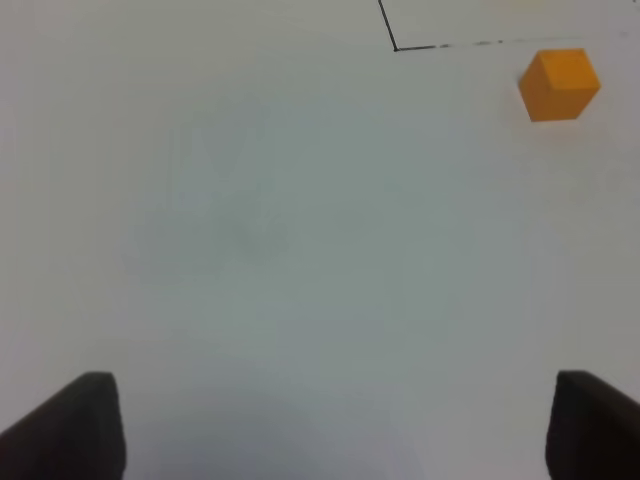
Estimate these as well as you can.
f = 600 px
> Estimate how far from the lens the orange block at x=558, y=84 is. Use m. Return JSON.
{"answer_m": 0.450}
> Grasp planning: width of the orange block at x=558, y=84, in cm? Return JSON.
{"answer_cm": 6.0}
